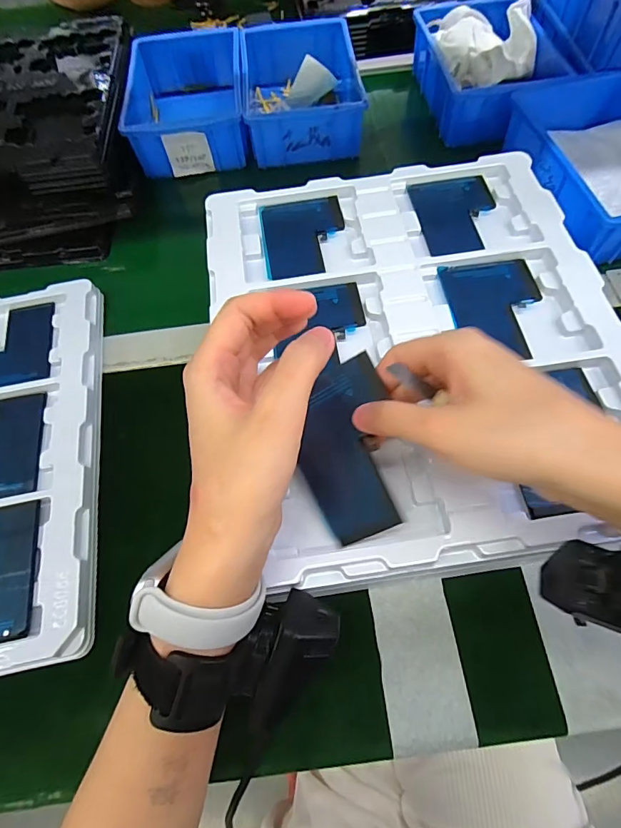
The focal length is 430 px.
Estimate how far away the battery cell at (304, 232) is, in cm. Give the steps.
Endpoints: (261, 238), (344, 225)
Physical size ≈ 7.0 cm
Apparent size = √((344 − 261)² + (238 − 225)²) = 84 px
Depth = focal length × physical size / apparent size = 430 × 7.0 / 84 = 35.8 cm
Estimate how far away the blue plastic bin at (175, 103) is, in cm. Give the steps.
Endpoints: (185, 31), (185, 177)
Physical size ≈ 18.3 cm
Apparent size = 177 − 31 = 146 px
Depth = focal length × physical size / apparent size = 430 × 18.3 / 146 = 53.9 cm
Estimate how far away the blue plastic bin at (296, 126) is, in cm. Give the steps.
Endpoints: (303, 20), (303, 164)
Physical size ≈ 17.8 cm
Apparent size = 164 − 20 = 144 px
Depth = focal length × physical size / apparent size = 430 × 17.8 / 144 = 53.2 cm
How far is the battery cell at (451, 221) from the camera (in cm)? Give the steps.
Endpoints: (416, 216), (496, 205)
Physical size ≈ 6.7 cm
Apparent size = √((496 − 416)² + (216 − 205)²) = 81 px
Depth = focal length × physical size / apparent size = 430 × 6.7 / 81 = 35.6 cm
